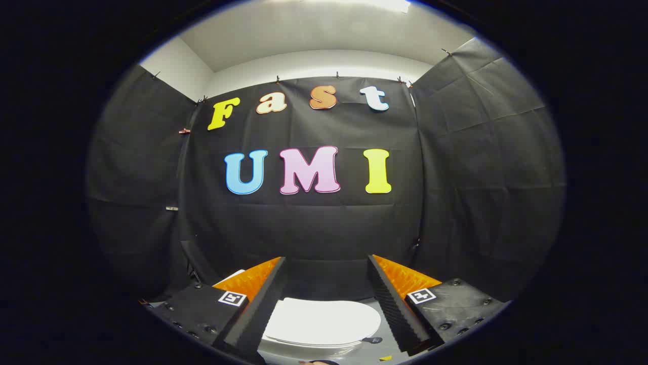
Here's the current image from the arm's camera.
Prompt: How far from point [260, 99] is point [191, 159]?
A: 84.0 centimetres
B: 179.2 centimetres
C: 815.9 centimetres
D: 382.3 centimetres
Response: A

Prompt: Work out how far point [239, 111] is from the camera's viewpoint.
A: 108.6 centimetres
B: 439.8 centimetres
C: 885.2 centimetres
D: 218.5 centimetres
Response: A

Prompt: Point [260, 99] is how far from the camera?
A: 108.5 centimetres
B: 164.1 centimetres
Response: A

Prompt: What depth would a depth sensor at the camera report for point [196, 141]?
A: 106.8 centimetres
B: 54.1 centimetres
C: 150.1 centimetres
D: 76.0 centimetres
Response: A

